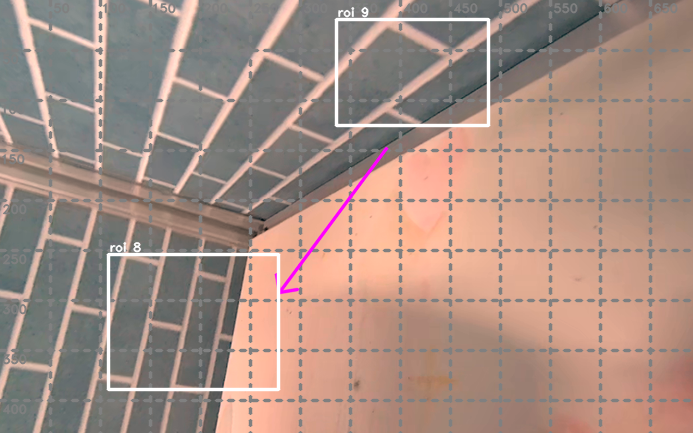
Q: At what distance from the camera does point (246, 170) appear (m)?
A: 0.379
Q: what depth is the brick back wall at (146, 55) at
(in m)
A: 0.254
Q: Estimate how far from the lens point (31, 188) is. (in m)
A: 0.430
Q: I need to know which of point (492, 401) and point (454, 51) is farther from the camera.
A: point (454, 51)
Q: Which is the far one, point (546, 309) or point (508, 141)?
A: point (508, 141)
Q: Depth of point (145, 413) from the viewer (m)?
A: 0.452
